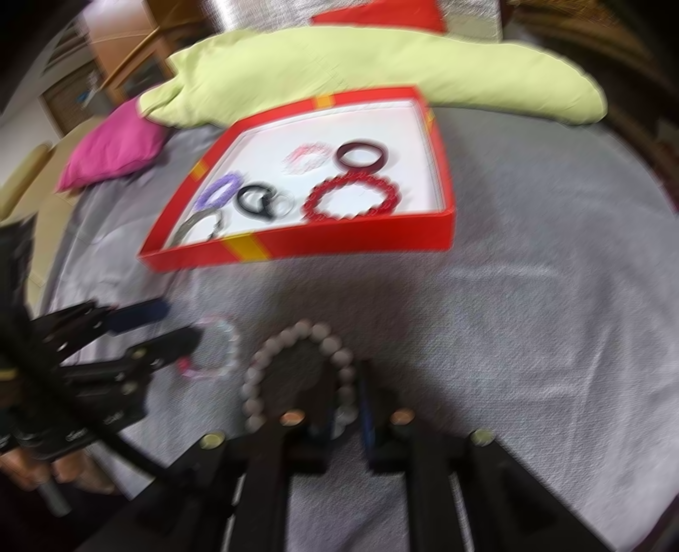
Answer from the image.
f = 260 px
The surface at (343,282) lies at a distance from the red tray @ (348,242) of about 24 mm.
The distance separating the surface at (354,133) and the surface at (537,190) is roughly 194 mm.
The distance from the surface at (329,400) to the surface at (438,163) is 173 mm.
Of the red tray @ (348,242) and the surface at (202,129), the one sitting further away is the surface at (202,129).
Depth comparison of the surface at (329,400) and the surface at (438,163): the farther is the surface at (438,163).
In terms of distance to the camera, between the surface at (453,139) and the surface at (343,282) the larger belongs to the surface at (453,139).
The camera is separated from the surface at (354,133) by 242 mm.
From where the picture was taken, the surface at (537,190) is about 159 mm away.
